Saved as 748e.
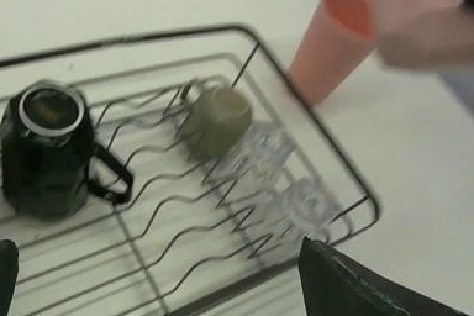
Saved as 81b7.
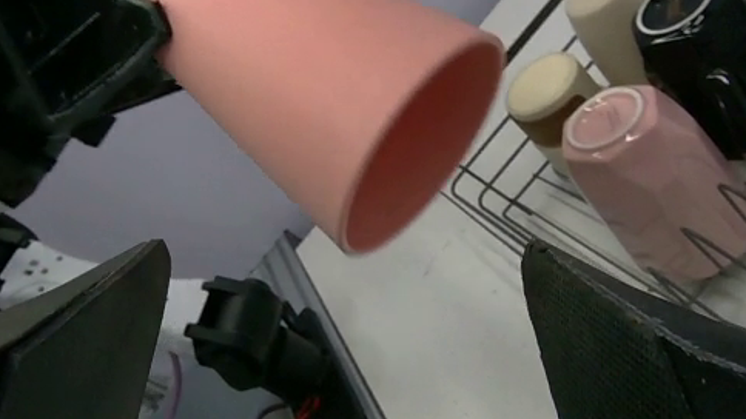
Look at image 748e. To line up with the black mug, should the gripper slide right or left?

left

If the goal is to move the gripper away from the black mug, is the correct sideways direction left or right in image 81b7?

left

